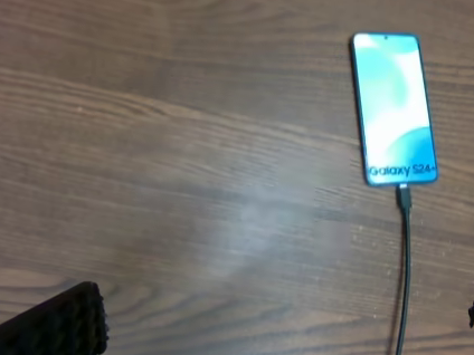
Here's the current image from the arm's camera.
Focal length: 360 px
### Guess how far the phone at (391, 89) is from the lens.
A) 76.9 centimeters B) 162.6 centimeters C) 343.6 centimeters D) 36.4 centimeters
D

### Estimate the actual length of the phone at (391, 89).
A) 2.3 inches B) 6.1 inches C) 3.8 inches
B

